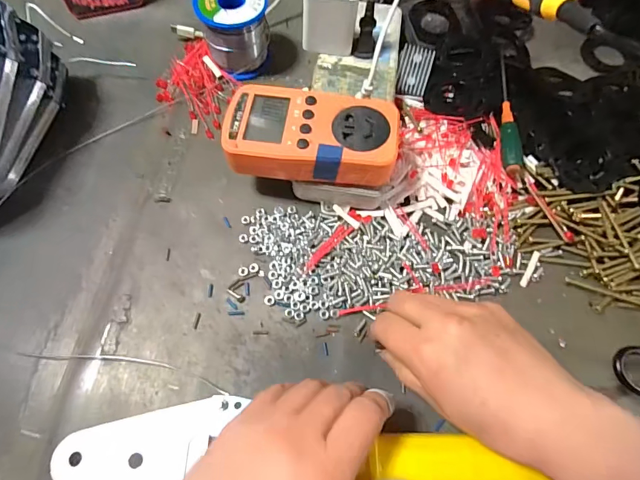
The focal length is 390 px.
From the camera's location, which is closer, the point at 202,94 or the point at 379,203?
the point at 379,203

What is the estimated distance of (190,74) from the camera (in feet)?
1.218

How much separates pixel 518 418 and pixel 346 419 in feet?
0.275

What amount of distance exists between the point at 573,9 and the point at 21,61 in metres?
0.387

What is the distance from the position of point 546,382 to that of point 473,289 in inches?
4.21

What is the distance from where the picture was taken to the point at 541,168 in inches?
13.56

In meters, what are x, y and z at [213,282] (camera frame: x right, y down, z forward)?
(-0.082, 0.032, 0.302)

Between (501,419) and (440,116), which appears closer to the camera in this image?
(501,419)

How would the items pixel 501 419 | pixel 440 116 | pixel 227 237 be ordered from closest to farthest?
pixel 501 419 → pixel 227 237 → pixel 440 116

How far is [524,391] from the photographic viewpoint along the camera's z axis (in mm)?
201

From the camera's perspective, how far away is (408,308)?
0.244m

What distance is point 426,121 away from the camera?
14.08 inches

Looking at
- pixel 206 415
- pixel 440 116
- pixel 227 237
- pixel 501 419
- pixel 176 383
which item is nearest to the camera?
pixel 501 419

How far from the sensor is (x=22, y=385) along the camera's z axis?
0.868 ft

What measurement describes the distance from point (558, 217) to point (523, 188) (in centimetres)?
3.6

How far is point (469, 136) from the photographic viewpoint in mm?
349

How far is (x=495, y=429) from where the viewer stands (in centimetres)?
20.2

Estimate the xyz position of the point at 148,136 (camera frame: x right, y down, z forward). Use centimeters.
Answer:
(-15.6, -9.4, 34.9)

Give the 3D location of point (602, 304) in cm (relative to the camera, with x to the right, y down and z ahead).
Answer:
(21.7, 4.9, 30.8)

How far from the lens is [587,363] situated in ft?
0.967

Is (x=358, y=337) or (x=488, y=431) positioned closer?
(x=488, y=431)

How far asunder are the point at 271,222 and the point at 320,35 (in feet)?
0.571

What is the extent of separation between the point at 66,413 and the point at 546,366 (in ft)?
0.957
